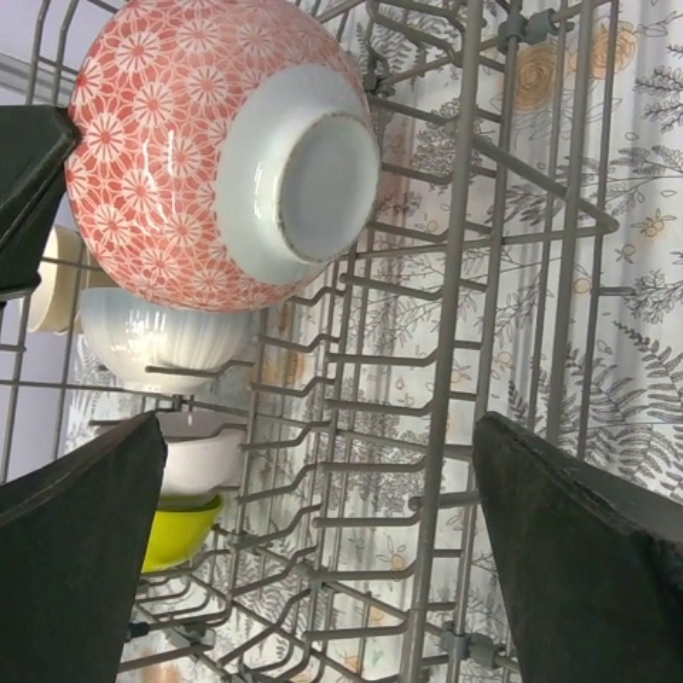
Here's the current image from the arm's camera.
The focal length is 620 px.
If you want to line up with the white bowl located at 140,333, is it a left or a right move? Left.
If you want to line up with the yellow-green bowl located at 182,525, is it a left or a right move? Left.
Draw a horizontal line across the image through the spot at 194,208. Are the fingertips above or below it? The fingertips appear below the spot at 194,208 in the image.
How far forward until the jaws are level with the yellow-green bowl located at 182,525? 8.6 cm from the fingertips.
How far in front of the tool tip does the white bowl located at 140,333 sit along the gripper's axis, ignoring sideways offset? 17.1 cm in the pointing direction.
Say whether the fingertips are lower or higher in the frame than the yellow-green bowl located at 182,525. The fingertips are higher in the frame.
